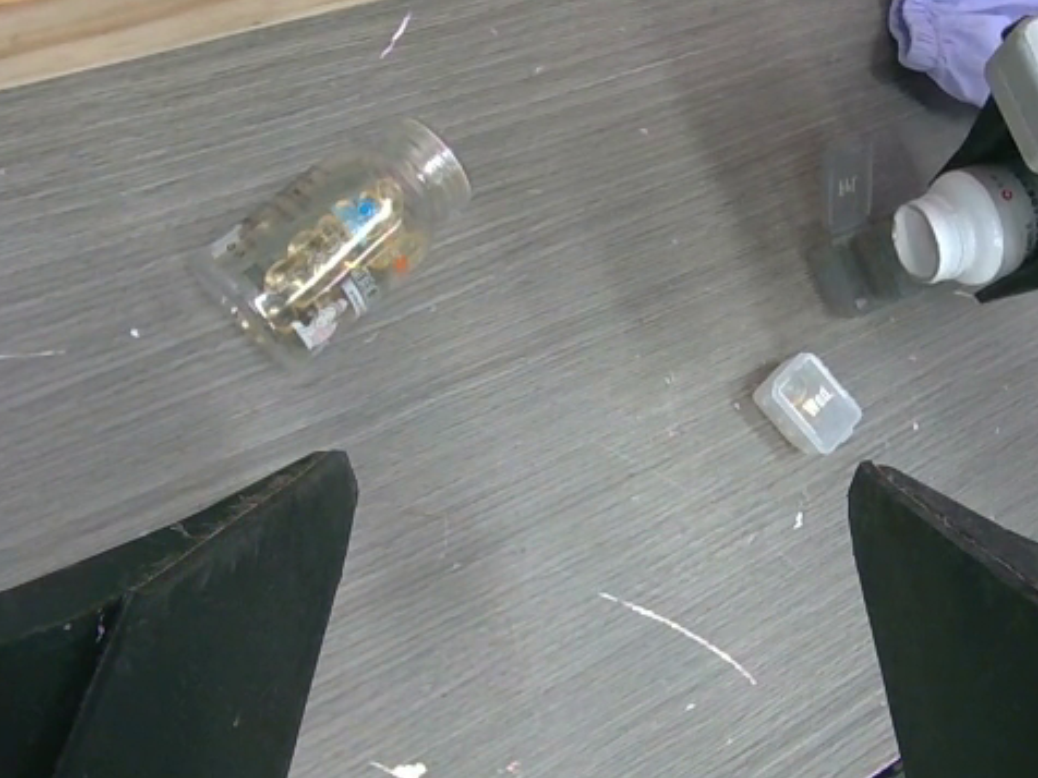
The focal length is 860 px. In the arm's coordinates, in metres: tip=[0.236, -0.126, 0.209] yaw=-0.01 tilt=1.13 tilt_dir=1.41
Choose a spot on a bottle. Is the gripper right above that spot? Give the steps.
Bottle: pixel (317, 258)
Going straight down, the gripper lands at: (444, 526)
Offset right in the picture ~ -0.054 m
Offset up in the picture ~ 0.084 m
Picture right, in the arm's axes = (cos(yaw), sin(yaw)) = (cos(-0.01), sin(-0.01)) = (1.000, -0.010)
Picture up, in the arm's axes = (-sin(yaw), cos(yaw)) = (0.010, 1.000)
Move = offset right * picture right + offset up * picture up = -0.054 * (1.000, -0.010) + 0.084 * (0.010, 1.000) = (-0.053, 0.085) m
Target = tip + move = (0.236, -0.126) + (-0.053, 0.085) = (0.183, -0.041) m
Length of the move = sqrt((-0.053)**2 + 0.085**2) = 0.100 m
Lined up (within 0.02 m)? 0.100 >= 0.02, so no
